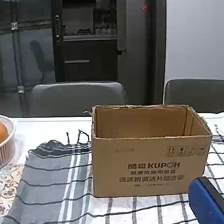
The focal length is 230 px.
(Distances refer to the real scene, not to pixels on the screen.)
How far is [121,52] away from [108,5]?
209.6cm

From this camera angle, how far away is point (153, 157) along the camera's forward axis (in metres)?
0.423

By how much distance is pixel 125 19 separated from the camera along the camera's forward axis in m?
1.706

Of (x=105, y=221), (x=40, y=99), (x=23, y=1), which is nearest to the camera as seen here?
(x=105, y=221)

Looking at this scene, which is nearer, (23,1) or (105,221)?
(105,221)

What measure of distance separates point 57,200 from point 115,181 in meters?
0.130

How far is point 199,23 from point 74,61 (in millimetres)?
2286

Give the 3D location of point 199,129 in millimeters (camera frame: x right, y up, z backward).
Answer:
(191, -37, -483)

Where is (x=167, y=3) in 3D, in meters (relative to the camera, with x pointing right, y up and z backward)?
(0.392, 0.743, -1.447)

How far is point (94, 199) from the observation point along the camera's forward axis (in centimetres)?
45.8

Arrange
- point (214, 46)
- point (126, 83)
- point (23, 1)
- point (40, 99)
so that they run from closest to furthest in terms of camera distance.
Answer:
point (40, 99)
point (23, 1)
point (214, 46)
point (126, 83)

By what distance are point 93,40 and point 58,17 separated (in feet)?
6.153

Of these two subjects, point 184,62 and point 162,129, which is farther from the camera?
point 184,62

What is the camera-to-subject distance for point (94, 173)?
437 millimetres

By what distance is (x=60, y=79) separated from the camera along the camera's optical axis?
5.598ft

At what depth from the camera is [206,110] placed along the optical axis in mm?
900

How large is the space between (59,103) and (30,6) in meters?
1.043

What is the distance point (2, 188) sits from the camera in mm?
476

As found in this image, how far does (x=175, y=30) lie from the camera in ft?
5.013

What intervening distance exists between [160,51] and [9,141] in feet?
4.239

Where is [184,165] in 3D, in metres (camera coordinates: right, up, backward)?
(0.144, -0.105, -0.434)

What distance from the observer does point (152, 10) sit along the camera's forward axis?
5.093 ft

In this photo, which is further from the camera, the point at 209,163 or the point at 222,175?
the point at 209,163
